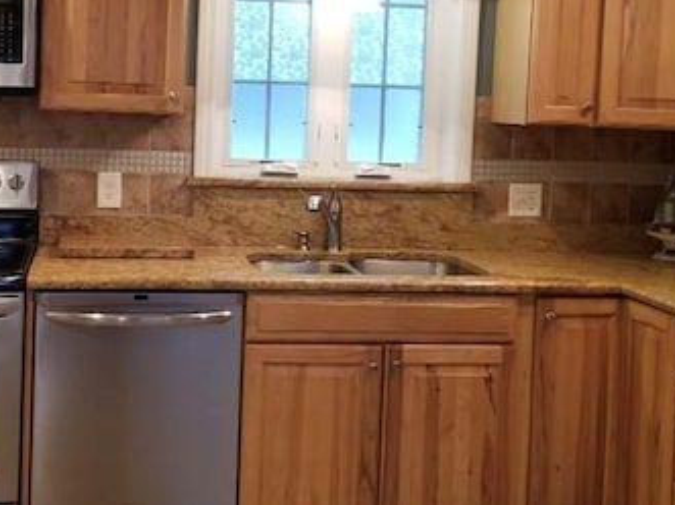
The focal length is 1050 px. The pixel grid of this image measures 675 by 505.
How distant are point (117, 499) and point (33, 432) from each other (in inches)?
12.2

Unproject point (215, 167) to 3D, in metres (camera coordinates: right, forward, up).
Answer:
(-0.42, 3.58, 0.29)

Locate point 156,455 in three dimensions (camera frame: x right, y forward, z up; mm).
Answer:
(-518, 3004, -576)

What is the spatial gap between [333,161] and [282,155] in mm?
182

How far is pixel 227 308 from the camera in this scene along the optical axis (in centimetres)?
299

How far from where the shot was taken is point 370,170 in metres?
3.72

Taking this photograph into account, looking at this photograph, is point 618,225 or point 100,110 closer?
point 100,110

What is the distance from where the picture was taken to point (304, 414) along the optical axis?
308 cm

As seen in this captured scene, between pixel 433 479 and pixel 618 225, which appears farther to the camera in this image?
pixel 618 225

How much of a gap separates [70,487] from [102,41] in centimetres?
131

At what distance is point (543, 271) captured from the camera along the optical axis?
11.1 feet

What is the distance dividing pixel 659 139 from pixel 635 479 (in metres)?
1.30

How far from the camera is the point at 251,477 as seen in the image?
3.08 m

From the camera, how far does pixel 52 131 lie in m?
3.39

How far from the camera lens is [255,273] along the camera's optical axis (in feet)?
10.1

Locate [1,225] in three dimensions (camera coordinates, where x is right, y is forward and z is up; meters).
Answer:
(-1.09, 3.31, 0.09)

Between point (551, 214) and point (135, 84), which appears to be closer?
point (135, 84)

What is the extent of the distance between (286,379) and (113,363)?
19.7 inches

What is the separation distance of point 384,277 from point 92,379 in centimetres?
89

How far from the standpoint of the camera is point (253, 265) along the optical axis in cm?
332

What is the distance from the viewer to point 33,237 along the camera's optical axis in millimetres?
3356
